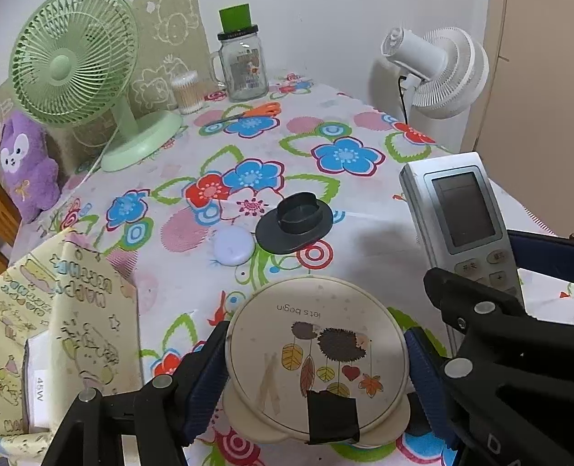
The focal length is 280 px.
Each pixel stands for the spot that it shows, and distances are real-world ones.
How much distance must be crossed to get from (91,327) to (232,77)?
44.8 centimetres

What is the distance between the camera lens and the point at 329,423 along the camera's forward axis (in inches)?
2.98

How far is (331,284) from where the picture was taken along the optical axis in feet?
0.394

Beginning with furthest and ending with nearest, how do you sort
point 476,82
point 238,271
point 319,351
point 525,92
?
point 525,92, point 476,82, point 238,271, point 319,351

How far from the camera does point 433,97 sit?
58.1cm

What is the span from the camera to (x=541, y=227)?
20.6 centimetres

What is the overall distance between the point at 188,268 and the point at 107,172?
0.317 metres

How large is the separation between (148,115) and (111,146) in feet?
0.340

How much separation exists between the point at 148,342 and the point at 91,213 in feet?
0.823

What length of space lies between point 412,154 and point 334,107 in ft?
0.537

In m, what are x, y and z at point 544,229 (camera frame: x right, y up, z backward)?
(0.271, 0.010, -0.204)

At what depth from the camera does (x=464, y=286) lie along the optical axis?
3.37 inches

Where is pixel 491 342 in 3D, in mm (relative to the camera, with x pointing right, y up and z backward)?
(54, -29, -56)

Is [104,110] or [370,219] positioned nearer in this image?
[370,219]

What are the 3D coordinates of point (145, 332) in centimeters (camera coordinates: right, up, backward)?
(-12.3, -8.2, -20.7)

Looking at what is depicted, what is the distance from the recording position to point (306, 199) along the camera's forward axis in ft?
0.814

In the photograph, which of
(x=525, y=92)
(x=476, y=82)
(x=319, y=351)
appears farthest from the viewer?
(x=525, y=92)

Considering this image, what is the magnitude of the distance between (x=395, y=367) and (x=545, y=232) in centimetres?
26.0

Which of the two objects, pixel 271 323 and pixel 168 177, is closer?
pixel 271 323

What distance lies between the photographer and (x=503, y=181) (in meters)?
0.992

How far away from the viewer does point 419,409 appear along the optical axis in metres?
0.133

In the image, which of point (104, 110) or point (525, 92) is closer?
point (104, 110)

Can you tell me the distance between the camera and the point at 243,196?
29.5 centimetres
